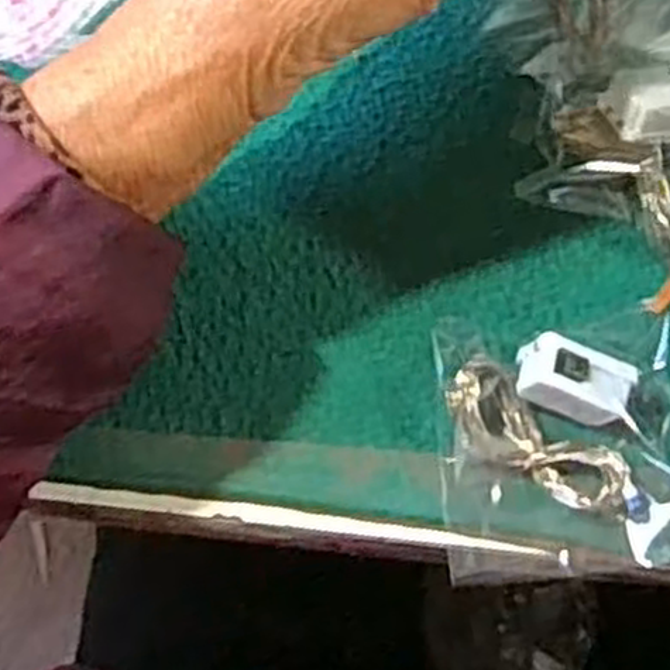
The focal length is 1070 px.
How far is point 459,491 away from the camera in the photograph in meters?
0.284

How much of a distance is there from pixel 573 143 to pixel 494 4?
51 millimetres

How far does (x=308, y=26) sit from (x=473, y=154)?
0.102 metres

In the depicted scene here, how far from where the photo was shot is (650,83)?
28.4cm

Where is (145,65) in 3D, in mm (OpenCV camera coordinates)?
(-39, -55, 215)

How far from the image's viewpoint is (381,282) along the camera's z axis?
0.296 meters

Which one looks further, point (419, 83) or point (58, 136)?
point (419, 83)

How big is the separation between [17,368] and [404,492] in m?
0.111

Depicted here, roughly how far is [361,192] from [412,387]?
2.22 inches

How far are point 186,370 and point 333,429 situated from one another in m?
0.042

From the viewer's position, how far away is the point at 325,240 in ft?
0.976

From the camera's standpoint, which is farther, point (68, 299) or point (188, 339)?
point (188, 339)

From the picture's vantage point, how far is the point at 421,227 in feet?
0.980

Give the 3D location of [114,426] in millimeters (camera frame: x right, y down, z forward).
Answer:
(-58, 24, 285)

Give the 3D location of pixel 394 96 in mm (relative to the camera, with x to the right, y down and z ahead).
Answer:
(17, -69, 305)

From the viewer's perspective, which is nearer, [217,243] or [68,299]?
[68,299]

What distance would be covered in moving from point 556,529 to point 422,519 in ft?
0.113

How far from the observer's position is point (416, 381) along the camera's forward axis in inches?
11.46

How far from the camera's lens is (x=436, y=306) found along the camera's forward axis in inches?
11.58

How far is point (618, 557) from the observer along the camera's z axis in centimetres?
28.0

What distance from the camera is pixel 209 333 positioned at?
0.960 feet
